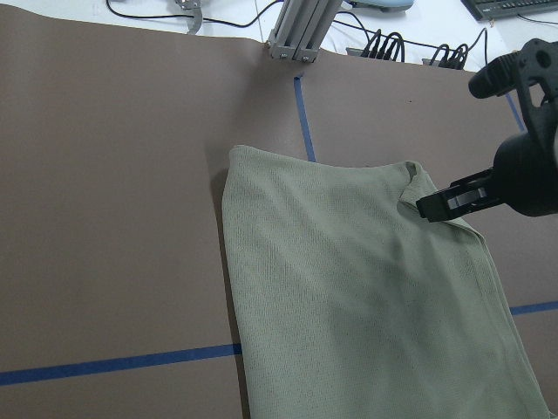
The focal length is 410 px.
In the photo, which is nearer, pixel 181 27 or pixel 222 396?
pixel 222 396

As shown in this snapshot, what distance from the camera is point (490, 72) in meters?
0.319

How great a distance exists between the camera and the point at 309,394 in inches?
15.29

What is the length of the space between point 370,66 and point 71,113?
42.8 cm

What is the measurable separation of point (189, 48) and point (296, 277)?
0.326m

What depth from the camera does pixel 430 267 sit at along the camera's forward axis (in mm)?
494

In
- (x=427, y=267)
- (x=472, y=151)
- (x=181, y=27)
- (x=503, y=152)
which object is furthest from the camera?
(x=181, y=27)

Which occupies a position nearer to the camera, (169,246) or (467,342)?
(169,246)

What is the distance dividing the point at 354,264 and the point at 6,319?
0.340 m

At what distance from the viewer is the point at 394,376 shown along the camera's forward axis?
422 mm

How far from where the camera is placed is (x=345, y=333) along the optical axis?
0.426m

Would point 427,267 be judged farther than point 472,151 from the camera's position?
No

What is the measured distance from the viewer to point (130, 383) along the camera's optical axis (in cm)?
34.8

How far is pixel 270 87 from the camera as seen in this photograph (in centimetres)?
54.2

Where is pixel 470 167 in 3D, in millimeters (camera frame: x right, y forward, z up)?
(282, 598, 66)

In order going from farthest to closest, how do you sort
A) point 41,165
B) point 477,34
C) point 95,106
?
point 477,34
point 95,106
point 41,165

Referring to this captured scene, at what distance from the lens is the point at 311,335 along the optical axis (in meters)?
0.413

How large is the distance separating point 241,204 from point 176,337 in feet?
0.505

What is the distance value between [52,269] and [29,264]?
20mm

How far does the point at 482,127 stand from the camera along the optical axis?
0.647 metres

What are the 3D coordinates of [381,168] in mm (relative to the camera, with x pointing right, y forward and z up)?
(135, 537, 58)

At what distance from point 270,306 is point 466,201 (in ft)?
0.690

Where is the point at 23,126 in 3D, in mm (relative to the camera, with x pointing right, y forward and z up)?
(-263, 414, 88)
